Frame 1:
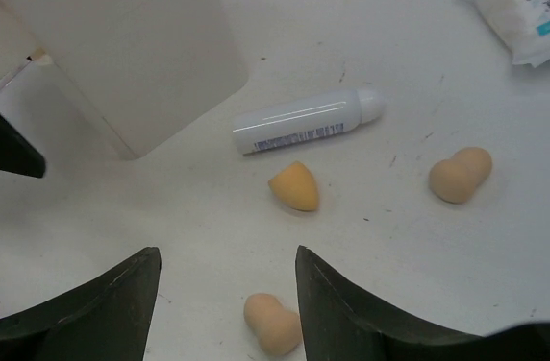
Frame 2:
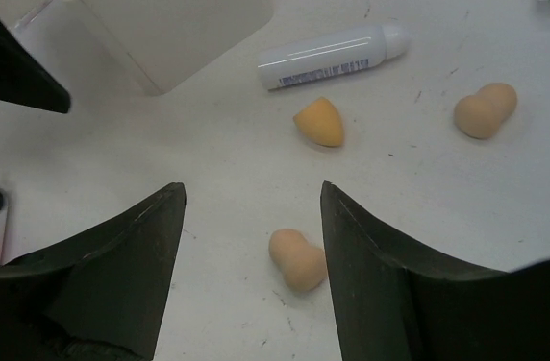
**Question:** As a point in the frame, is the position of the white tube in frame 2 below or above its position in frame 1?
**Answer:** above

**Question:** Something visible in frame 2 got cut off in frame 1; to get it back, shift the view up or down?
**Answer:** down

